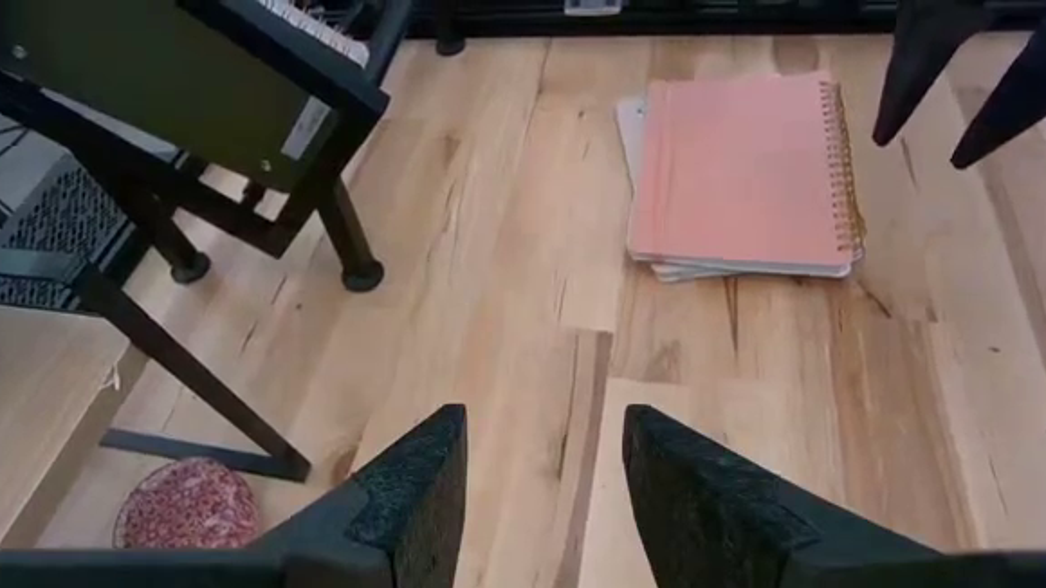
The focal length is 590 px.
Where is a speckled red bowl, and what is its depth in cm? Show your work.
Pixel: (190, 507)
Edges: (125, 503), (253, 503)
Span in the image = 253 - 125 = 128 px
Actual span ≈ 6.1 cm
Depth = focal length * actual span / span in the image = 590 * 6.1 / 128 = 28.1 cm
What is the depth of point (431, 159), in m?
0.465
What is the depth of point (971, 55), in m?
0.447
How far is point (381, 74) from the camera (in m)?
0.346
